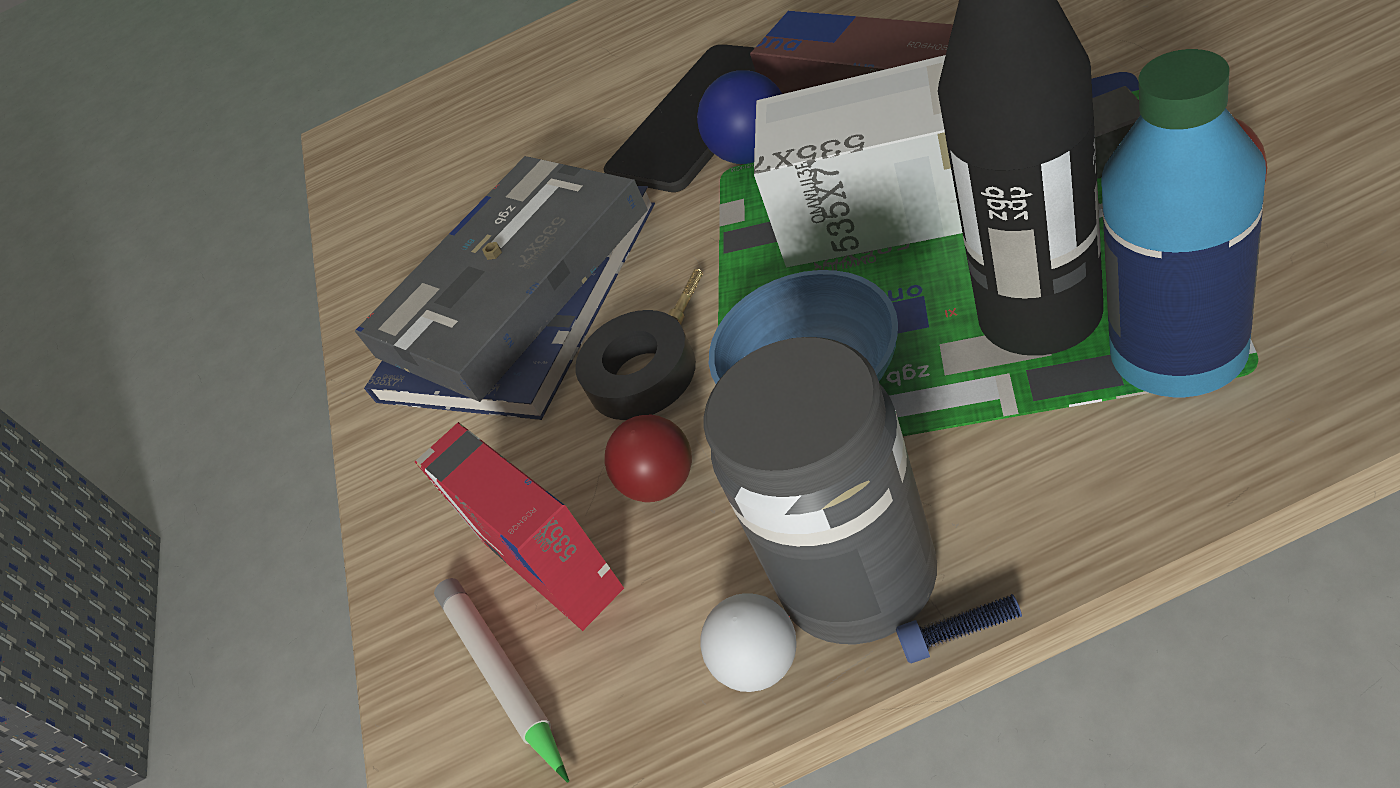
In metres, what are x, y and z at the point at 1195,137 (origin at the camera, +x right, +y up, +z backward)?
(0.181, 0.094, -0.392)

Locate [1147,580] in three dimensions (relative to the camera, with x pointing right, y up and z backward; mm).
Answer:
(180, -75, -433)

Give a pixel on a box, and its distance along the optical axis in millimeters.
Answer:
(856, 164), 555 millimeters

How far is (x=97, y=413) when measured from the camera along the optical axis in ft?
7.517

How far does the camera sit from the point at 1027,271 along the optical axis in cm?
47.7

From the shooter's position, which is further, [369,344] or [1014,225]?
[369,344]

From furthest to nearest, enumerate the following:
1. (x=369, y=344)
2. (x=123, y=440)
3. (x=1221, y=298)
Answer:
(x=123, y=440) → (x=369, y=344) → (x=1221, y=298)

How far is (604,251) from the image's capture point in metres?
0.645

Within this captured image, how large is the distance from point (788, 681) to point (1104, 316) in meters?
0.234

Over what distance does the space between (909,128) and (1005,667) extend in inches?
10.59

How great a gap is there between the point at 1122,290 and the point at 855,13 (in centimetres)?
39.3

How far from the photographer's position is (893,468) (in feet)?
1.265

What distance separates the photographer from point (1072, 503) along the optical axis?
0.463 m

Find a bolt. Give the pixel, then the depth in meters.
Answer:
(961,625), 0.431 meters

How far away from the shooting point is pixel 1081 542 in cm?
45.0

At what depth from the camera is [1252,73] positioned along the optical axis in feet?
1.966

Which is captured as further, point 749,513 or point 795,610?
point 795,610

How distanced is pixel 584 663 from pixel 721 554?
8.0 cm

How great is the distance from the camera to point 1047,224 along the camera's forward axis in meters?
0.456
